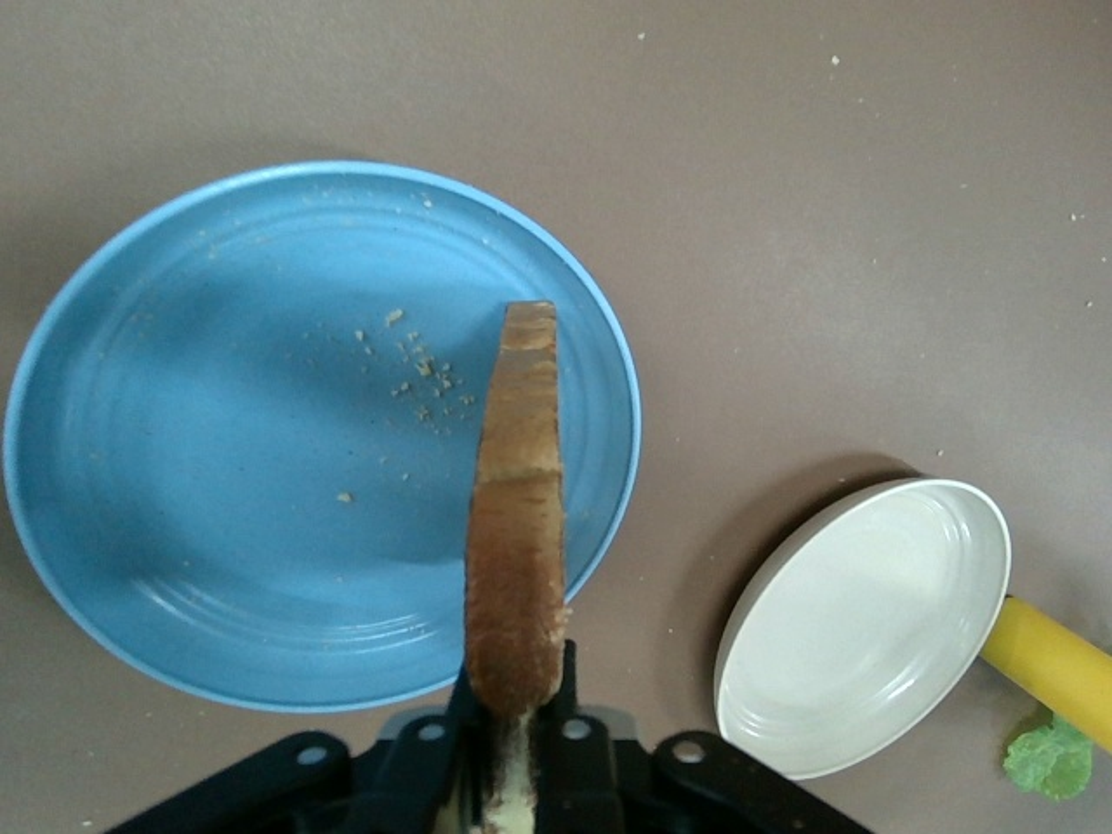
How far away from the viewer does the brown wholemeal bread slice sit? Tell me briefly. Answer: About 12.3 centimetres.
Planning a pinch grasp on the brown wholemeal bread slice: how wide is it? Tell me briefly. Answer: About 1.7 centimetres across.
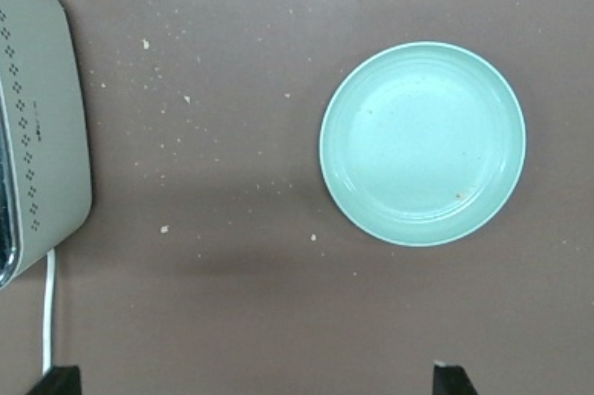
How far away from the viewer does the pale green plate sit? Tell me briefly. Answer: About 58.6 centimetres.
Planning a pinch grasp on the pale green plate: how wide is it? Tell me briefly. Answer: About 19.8 centimetres across.
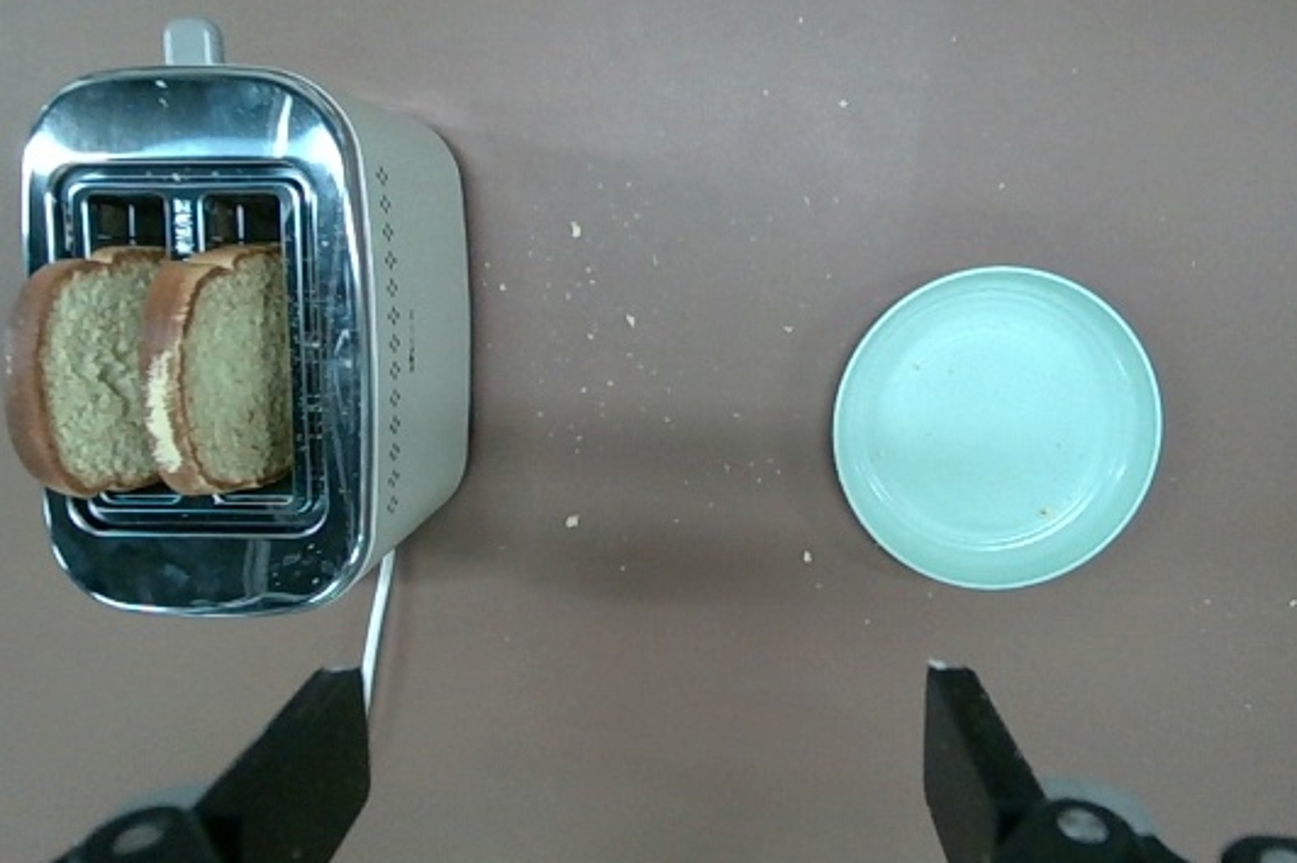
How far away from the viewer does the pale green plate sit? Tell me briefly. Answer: About 58.8 centimetres.
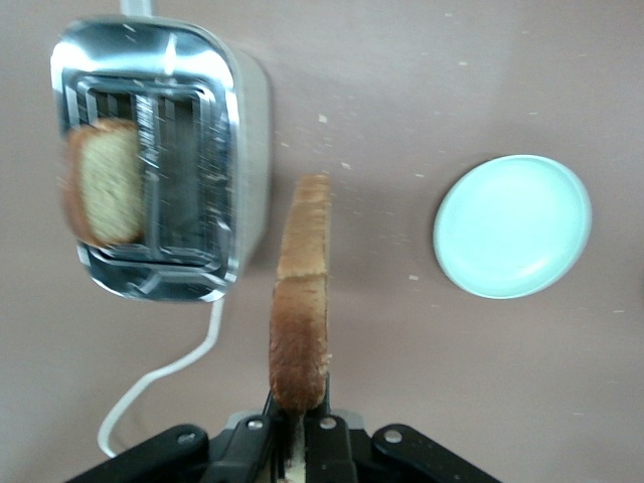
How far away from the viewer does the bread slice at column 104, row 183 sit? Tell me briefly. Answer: About 32.0 centimetres.
